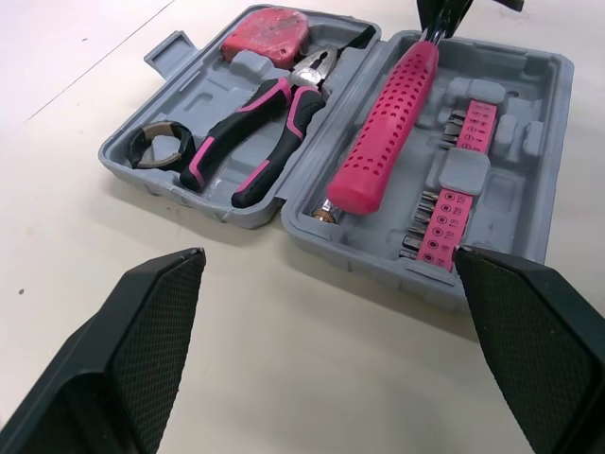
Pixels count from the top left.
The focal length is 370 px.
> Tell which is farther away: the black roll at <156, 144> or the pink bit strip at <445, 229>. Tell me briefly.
The farther one is the black roll.
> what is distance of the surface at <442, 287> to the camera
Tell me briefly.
That's 15 cm.
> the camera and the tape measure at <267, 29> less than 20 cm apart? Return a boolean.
false
